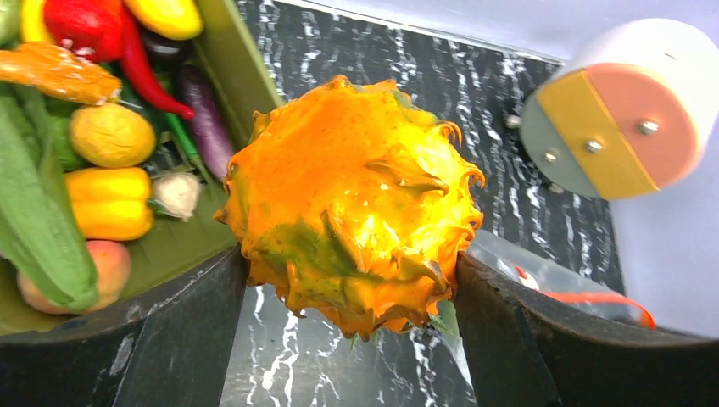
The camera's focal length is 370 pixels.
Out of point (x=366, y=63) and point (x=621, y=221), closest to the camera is point (x=366, y=63).
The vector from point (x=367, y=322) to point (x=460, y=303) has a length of 3.8 centimeters.
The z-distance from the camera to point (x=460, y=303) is 13.2 centimeters.
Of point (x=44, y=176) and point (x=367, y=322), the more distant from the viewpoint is point (x=44, y=176).
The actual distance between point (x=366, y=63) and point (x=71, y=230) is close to 45.3 centimeters.
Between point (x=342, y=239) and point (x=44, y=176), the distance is 28.9 centimeters.
